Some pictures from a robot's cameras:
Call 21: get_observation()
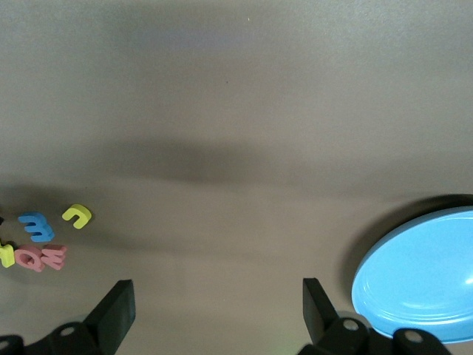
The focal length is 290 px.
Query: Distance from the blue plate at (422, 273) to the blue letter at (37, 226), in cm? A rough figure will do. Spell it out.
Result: Forty-two centimetres
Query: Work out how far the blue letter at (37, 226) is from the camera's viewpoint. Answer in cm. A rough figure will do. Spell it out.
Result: Thirty-one centimetres
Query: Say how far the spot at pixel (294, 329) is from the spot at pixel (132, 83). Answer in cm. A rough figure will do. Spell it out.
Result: Thirty-five centimetres
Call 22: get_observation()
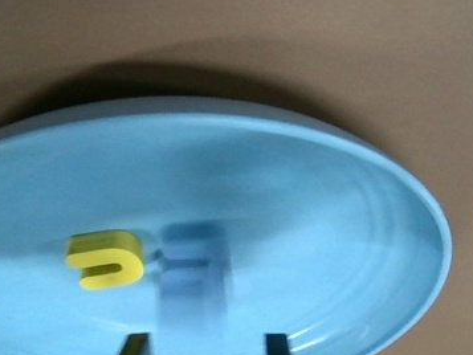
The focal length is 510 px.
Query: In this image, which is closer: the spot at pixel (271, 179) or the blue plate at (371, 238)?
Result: The spot at pixel (271, 179)
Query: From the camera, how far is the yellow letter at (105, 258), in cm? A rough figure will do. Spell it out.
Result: Seventeen centimetres
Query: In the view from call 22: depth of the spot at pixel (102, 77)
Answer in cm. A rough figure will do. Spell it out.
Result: Thirteen centimetres
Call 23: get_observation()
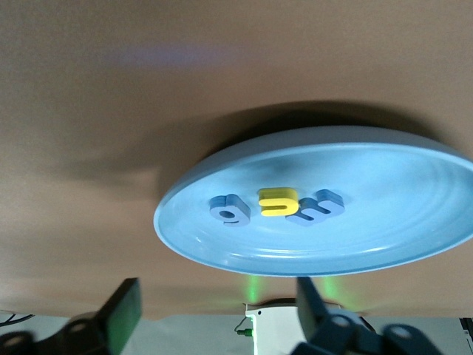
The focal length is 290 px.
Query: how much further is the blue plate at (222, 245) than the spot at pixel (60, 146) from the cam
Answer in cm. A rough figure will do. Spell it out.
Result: Eight centimetres
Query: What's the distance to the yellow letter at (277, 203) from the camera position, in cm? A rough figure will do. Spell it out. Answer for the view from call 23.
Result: Eighteen centimetres
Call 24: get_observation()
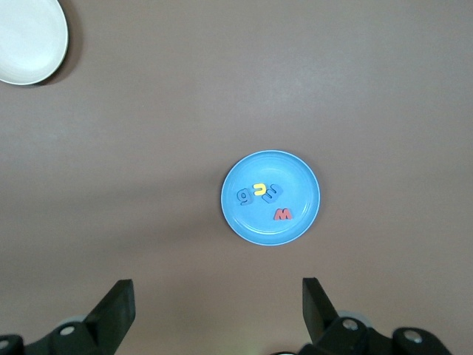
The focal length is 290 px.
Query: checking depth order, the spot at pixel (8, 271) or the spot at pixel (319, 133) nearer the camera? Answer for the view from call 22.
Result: The spot at pixel (319, 133)
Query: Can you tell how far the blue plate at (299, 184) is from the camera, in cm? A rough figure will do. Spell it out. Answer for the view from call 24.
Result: Fifty-nine centimetres
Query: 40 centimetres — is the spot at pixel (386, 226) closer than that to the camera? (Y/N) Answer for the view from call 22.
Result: Y
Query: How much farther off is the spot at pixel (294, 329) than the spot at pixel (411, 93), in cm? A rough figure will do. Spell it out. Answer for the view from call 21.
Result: Sixteen centimetres
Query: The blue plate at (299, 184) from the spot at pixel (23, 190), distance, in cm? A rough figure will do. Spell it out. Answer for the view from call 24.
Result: Fifty-nine centimetres
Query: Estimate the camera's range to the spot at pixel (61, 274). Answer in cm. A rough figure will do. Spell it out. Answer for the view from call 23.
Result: Forty-one centimetres
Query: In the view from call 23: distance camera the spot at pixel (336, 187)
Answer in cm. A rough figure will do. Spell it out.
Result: Seventeen centimetres
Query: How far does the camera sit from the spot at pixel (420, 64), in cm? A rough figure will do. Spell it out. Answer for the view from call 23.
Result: Ten centimetres
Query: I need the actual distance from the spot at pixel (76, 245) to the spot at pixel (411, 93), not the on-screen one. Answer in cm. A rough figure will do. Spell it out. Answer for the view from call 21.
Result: Thirty-seven centimetres
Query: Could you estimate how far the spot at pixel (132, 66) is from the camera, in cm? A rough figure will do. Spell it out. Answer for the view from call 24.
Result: Fifty-six centimetres
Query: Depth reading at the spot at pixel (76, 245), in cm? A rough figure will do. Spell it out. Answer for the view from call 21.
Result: Thirty-three centimetres
